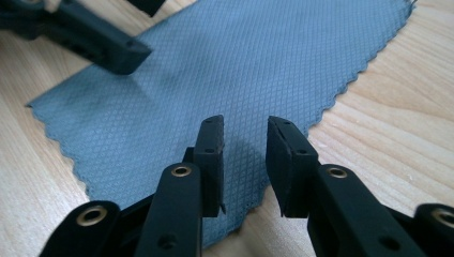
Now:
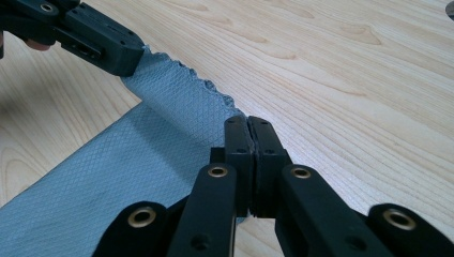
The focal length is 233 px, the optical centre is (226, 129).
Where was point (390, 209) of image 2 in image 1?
on the gripper
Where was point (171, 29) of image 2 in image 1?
out of view
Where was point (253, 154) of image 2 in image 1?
on the gripper
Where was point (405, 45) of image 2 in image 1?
out of view
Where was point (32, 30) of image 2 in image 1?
moved
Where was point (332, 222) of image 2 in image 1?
on the gripper
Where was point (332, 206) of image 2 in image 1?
on the gripper
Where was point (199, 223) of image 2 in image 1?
on the gripper
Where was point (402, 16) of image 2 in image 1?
out of view
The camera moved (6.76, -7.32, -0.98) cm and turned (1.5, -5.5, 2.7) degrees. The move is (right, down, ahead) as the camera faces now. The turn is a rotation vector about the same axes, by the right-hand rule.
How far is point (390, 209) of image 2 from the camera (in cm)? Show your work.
Match in image 1: it moves with the camera, so can't triangulate
Depth ≈ 5.8 cm
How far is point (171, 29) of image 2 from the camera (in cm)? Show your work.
Match in image 1: out of view, so can't triangulate
Depth ≈ 24.1 cm
